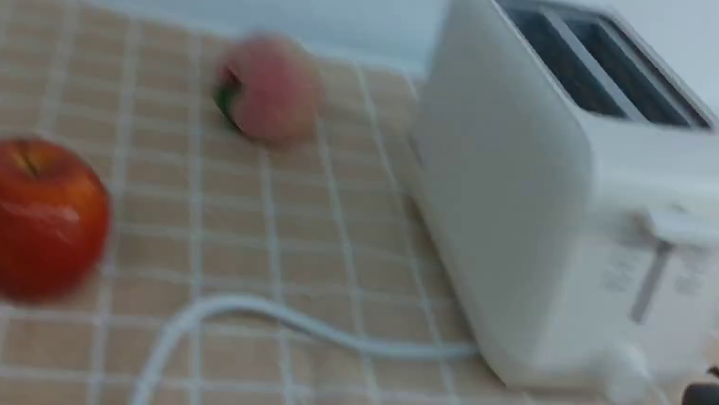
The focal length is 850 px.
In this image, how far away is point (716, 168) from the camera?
0.428 metres

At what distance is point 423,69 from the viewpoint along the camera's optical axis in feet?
2.825

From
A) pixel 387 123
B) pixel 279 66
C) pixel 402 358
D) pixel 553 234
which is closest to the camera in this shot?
pixel 553 234

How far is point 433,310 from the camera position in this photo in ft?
1.789

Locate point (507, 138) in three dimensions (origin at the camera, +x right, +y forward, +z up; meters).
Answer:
(0.082, 0.468, 0.035)

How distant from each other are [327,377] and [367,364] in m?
0.030

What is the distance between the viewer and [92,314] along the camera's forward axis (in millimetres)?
455

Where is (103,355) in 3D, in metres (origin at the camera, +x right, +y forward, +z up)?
(-0.128, 0.434, -0.077)

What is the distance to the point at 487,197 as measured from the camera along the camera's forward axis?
1.594 ft

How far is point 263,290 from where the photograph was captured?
51.0 cm

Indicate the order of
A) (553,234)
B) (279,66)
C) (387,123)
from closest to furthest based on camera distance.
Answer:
(553,234), (279,66), (387,123)

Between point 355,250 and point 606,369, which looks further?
point 355,250

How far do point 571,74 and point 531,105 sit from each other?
84 millimetres

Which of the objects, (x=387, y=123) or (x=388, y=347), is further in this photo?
(x=387, y=123)

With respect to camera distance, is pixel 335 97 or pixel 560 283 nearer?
pixel 560 283

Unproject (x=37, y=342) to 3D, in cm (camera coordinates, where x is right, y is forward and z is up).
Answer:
(-15.8, 42.8, -6.9)

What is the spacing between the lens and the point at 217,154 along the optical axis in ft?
2.022

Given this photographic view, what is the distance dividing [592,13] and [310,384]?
309 mm

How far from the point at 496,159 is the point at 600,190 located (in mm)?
85

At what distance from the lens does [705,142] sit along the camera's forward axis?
0.446m

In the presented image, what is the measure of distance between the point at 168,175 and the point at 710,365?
38.9 cm

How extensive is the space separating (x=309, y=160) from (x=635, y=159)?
28.7 cm

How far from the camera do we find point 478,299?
0.492 meters
